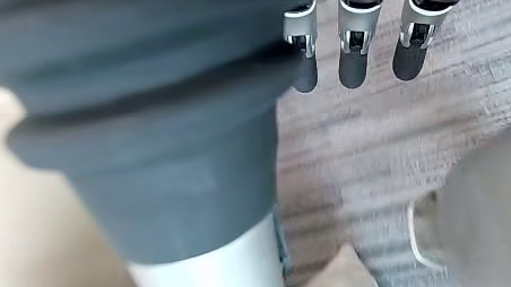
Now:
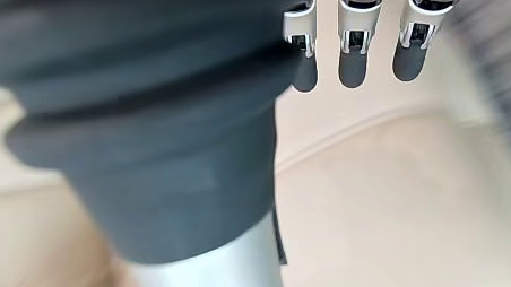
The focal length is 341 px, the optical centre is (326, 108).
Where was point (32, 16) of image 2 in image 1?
on the gripper
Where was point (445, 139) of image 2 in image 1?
hidden
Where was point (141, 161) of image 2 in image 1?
on the gripper
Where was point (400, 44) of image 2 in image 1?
on the gripper
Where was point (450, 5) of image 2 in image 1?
on the gripper
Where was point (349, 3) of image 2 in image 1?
on the gripper
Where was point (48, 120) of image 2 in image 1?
on the gripper
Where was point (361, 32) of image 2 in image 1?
on the gripper
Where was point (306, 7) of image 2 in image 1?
on the gripper
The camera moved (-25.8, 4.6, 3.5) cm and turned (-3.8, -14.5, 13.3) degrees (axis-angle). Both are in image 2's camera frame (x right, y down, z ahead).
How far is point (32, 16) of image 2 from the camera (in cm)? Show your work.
In image 1: it moves with the camera, so can't triangulate
Depth by eye ~ 4.2 cm
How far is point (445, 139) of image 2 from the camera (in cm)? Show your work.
In image 1: hidden, so can't triangulate
Depth by eye ~ 32.8 cm
